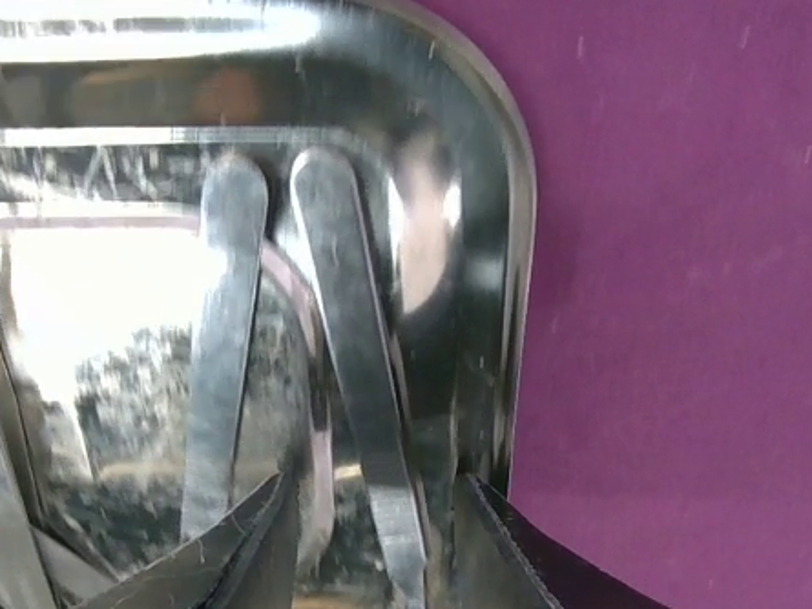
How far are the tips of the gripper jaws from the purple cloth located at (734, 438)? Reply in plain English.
Estimated at 74 millimeters.
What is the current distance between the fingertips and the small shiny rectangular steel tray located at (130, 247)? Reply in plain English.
Close to 67 millimeters.
